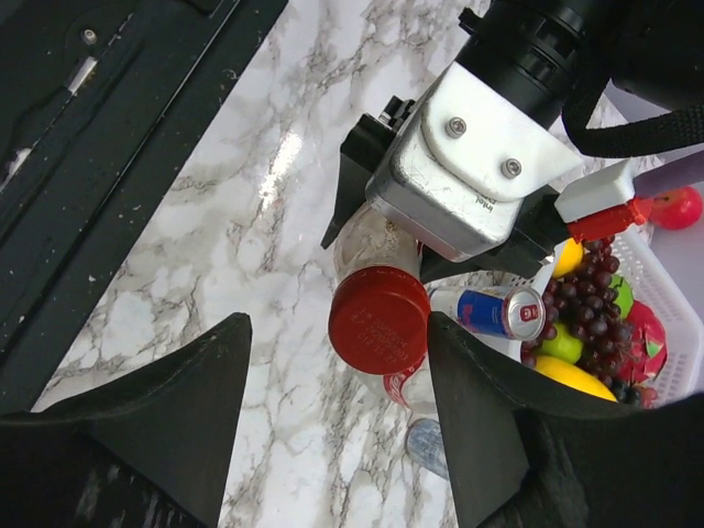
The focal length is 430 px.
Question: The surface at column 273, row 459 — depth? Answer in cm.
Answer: 42.3

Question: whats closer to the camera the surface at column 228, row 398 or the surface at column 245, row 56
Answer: surface at column 228, row 398

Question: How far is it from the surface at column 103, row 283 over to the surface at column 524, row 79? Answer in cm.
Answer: 35.0

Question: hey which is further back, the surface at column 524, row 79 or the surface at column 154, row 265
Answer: surface at column 154, row 265

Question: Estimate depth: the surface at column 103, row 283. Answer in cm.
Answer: 36.3

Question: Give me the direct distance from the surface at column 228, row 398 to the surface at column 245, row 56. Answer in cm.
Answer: 39.9

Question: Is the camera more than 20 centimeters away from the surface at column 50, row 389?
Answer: Yes.

